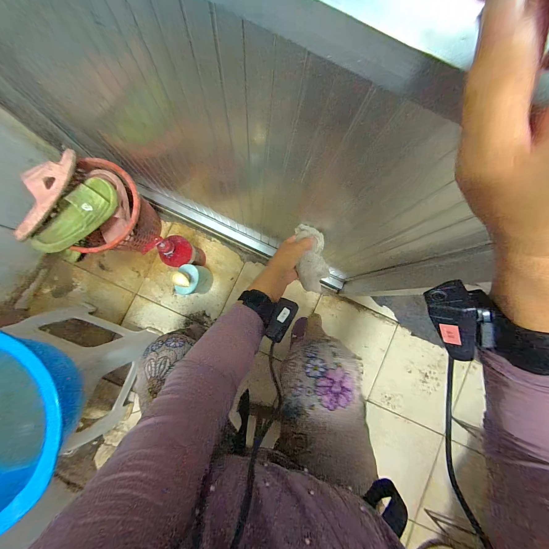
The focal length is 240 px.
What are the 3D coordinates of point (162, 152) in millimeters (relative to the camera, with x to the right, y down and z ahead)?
(-371, -405, 797)

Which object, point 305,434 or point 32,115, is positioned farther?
point 32,115

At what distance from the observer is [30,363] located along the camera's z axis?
388mm

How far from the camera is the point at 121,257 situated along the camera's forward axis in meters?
0.86

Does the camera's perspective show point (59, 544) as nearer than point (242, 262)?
Yes

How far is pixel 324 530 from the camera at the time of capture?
0.21m

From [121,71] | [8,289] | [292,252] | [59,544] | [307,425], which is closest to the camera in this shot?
[59,544]

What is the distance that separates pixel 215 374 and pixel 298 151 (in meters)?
0.61

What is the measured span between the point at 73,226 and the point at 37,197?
10.2 cm

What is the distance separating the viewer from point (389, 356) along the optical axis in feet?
2.85

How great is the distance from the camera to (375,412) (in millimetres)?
831

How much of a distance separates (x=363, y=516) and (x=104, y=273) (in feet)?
3.16

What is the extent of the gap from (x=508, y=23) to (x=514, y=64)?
0.01 m

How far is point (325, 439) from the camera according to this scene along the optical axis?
1.216ft

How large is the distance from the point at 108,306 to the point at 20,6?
73.1 centimetres

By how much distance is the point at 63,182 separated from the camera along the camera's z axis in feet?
1.89

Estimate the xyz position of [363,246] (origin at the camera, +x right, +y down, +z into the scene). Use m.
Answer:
(0.281, -0.088, 0.758)

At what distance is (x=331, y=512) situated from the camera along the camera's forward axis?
0.765 ft

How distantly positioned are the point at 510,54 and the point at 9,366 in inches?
34.33

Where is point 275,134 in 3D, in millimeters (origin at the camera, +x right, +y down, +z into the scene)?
(4, -376, 646)

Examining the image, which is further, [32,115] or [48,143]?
[48,143]

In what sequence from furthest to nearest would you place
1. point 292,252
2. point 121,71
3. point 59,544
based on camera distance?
point 121,71, point 292,252, point 59,544

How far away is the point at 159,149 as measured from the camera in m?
0.79
